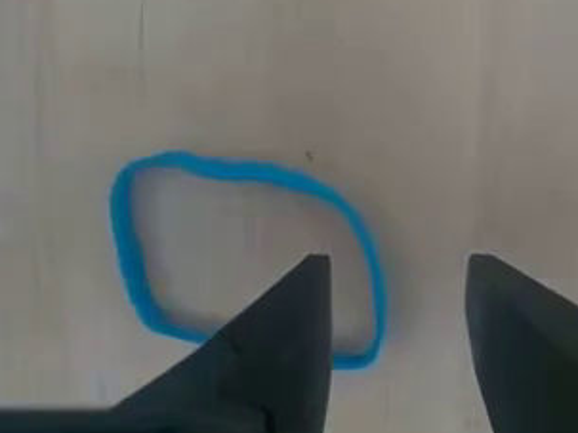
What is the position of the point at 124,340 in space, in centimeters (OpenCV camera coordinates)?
(-3.8, 2.9, 15.0)

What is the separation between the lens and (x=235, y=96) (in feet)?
0.450

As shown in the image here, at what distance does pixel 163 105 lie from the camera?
0.140 meters

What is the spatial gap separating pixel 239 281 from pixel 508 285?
2.70 inches

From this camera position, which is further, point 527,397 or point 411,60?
point 411,60

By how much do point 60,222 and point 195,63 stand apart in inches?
1.90

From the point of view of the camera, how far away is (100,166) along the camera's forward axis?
144mm

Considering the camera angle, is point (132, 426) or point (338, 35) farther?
point (338, 35)

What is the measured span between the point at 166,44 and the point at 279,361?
3.42 inches

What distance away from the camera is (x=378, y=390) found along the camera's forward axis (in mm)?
144

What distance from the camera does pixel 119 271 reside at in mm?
147

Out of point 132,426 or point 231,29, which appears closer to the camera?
point 132,426

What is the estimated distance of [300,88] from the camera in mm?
135

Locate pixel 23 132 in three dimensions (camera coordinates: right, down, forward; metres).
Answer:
(-0.060, -0.019, 0.145)

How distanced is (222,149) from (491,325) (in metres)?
0.072

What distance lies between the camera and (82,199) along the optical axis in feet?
0.477

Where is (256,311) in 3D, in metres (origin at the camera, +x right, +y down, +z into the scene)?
(-0.004, 0.013, 0.084)

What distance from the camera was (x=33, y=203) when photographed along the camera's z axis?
0.147 m

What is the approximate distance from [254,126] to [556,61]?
6.6cm

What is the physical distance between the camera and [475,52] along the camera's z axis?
0.129 metres

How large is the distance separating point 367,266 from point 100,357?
0.067 metres

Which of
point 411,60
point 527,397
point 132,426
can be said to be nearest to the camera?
point 132,426

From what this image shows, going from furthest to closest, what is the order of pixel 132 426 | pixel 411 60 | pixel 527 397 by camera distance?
pixel 411 60
pixel 527 397
pixel 132 426
